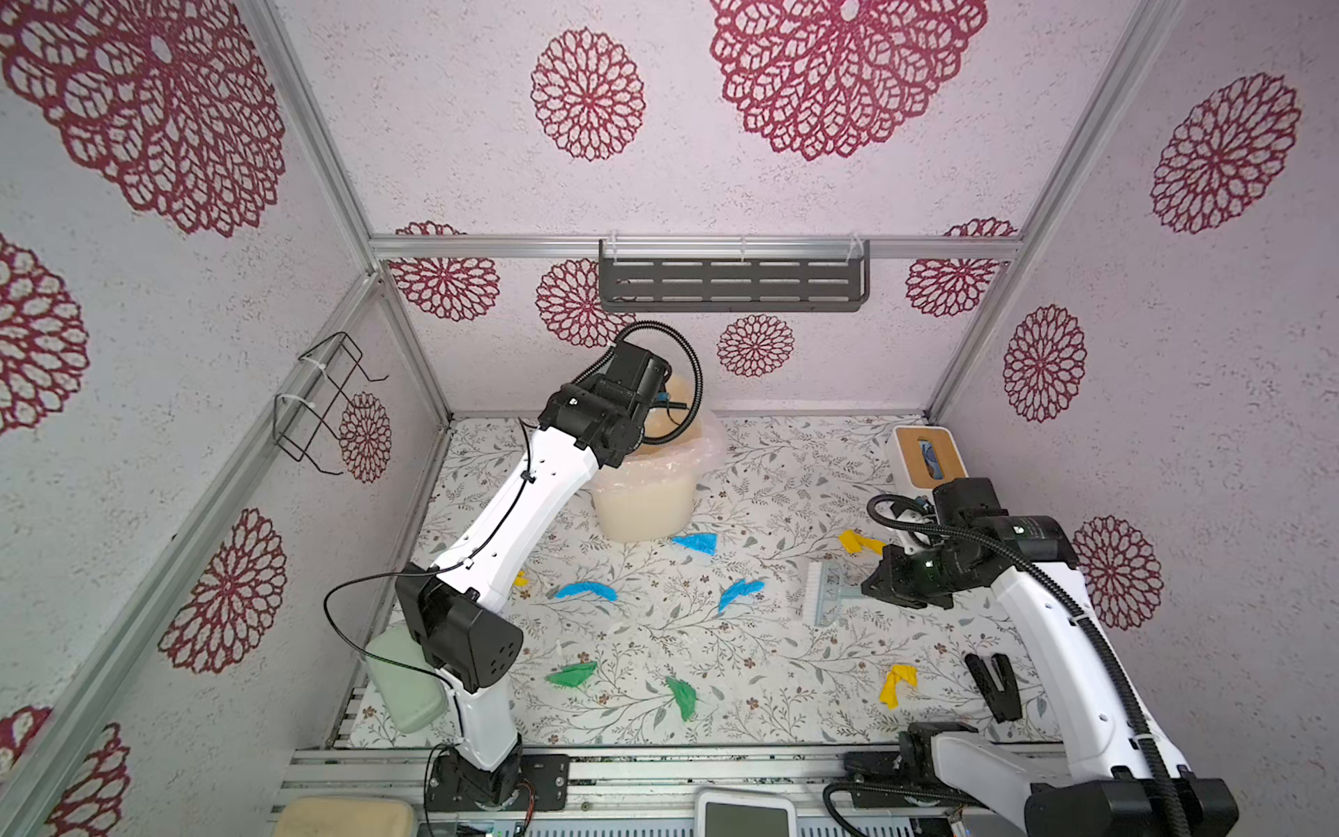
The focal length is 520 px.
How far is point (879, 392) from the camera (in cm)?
125.4
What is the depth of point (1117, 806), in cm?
37.1
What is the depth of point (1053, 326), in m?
0.910
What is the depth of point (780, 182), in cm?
87.3
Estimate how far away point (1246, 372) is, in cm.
60.9
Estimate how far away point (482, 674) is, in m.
0.488
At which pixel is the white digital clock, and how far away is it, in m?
(720, 812), 0.697 m
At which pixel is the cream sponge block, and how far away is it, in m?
(392, 816), 0.696 m
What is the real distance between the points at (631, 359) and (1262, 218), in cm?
73.3
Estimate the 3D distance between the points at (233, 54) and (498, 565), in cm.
76.4
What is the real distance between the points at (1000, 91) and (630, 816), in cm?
119.6
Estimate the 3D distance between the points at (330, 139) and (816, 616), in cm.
107.5
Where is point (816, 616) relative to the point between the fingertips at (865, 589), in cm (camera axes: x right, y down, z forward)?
-4.9, 6.1, 7.6
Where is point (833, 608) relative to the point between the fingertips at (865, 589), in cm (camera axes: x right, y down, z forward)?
0.9, 7.7, 17.8
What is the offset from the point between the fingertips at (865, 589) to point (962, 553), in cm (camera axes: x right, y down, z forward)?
2.5, -8.8, -20.3
